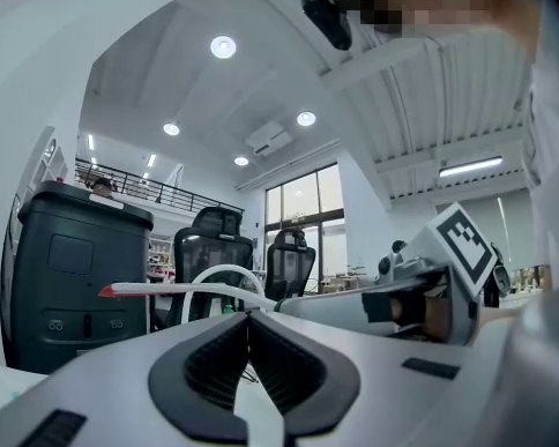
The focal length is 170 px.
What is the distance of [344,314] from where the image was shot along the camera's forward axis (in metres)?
0.108

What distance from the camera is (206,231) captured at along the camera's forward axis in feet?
2.805

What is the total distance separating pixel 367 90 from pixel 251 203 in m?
6.386

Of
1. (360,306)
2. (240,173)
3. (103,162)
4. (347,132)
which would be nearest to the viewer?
(360,306)

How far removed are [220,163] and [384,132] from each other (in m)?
5.973

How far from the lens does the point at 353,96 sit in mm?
1715

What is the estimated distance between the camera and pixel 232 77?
139.29 inches

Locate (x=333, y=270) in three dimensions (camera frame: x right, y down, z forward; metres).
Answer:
(1.560, 1.339, 4.891)

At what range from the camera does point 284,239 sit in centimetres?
131.5

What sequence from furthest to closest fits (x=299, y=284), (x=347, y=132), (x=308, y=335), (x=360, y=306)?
(x=347, y=132) → (x=299, y=284) → (x=360, y=306) → (x=308, y=335)

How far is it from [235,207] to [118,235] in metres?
6.947

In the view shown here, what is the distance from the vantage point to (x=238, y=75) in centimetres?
349.8

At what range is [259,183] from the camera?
7.232m

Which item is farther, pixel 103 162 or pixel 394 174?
pixel 103 162

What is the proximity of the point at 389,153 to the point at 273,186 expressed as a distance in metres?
5.148

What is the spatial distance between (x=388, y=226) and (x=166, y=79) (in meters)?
6.699

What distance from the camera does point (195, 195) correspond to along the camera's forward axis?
6.003 m

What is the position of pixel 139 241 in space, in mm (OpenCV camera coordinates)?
(-578, 75, 575)

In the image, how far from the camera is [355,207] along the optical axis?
4.690m

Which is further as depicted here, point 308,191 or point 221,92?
point 308,191

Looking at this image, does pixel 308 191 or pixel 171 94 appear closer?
pixel 171 94

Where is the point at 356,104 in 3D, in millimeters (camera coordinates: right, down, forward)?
(954, -1398, 1820)

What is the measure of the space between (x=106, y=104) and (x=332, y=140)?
23.499ft
